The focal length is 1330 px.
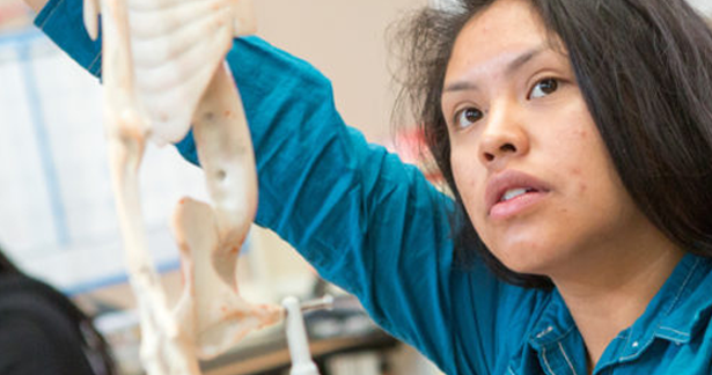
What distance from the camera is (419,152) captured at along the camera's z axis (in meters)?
1.41

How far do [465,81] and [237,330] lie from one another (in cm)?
39

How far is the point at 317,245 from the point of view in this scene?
1.31 m

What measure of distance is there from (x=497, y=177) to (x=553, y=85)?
97mm

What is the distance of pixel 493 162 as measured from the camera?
111cm

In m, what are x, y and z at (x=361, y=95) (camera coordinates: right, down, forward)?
(0.02, -0.25, 3.60)

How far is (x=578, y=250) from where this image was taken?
1102mm

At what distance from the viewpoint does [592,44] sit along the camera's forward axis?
1.10 meters

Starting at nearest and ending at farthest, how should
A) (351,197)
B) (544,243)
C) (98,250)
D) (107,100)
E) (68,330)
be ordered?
1. (107,100)
2. (544,243)
3. (351,197)
4. (68,330)
5. (98,250)

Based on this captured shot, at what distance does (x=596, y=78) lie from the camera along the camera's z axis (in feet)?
3.58

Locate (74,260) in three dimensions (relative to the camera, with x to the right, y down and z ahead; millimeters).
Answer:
(-734, 191, 3516)

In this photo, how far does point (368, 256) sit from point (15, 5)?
94.2 inches

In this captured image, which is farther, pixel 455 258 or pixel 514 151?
pixel 455 258

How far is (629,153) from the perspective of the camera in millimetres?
1085

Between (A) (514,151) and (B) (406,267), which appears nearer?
(A) (514,151)

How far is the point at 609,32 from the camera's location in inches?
43.6

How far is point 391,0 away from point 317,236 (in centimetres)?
245

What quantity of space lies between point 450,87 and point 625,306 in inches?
9.8

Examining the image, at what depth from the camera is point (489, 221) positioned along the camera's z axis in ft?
3.65

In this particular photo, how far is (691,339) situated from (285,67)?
1.48ft

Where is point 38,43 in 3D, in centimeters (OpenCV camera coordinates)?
(-83, -38, 350)

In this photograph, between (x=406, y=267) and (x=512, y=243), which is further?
(x=406, y=267)

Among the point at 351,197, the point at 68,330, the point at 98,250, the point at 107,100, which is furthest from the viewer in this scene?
the point at 98,250
